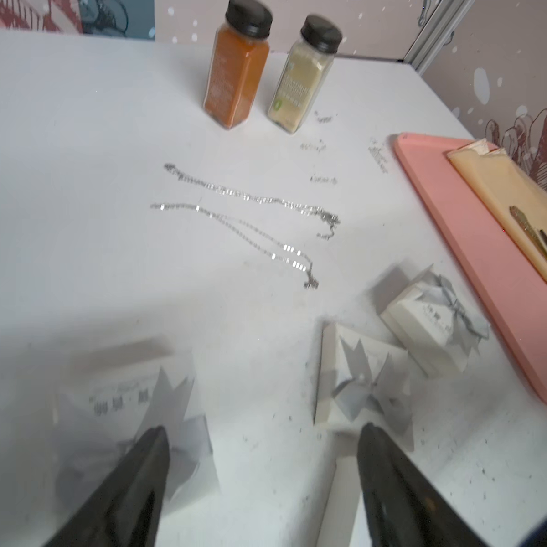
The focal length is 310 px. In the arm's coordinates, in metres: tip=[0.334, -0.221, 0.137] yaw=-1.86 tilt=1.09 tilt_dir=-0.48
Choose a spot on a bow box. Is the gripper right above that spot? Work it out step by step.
Bow box: pixel (365, 367)
Where the gripper would land: (206, 459)
Gap right in the picture ≈ 0.122 m
Gap up in the picture ≈ 0.061 m
Picture right, in the arm's axes = (cos(yaw), sin(yaw)) = (cos(-1.86), sin(-1.86)) = (-0.285, -0.958)
Picture up, in the arm's axes = (-sin(yaw), cos(yaw)) = (0.958, -0.285)
Move = gap right · picture right + gap up · picture up = 0.122 · (-0.285, -0.958) + 0.061 · (0.958, -0.285) = (0.024, -0.134) m
New position = tip + move = (0.334, -0.221) + (0.024, -0.134) = (0.358, -0.355) m
Length of the move = √(0.024² + (-0.134)²) = 0.136 m
Lined up (within 0.02 m)? 0.136 ≥ 0.02, so no
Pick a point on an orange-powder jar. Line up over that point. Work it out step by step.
Orange-powder jar: pixel (241, 50)
Where the gripper would land: (206, 459)
Gap right in the picture ≈ -0.007 m, after correcting for the viewing angle (in raw pixels, the point is right of the landing spot)
Gap up in the picture ≈ 0.307 m
Picture right, in the arm's axes = (cos(yaw), sin(yaw)) = (cos(-1.86), sin(-1.86)) = (-0.285, -0.958)
Picture up, in the arm's axes = (-sin(yaw), cos(yaw)) = (0.958, -0.285)
Move = gap right · picture right + gap up · picture up = -0.007 · (-0.285, -0.958) + 0.307 · (0.958, -0.285) = (0.296, -0.081) m
New position = tip + move = (0.334, -0.221) + (0.296, -0.081) = (0.630, -0.302) m
Length of the move = √(0.296² + (-0.081)²) = 0.307 m
Lined up already (within 0.02 m)? 0.307 ≥ 0.02, so no
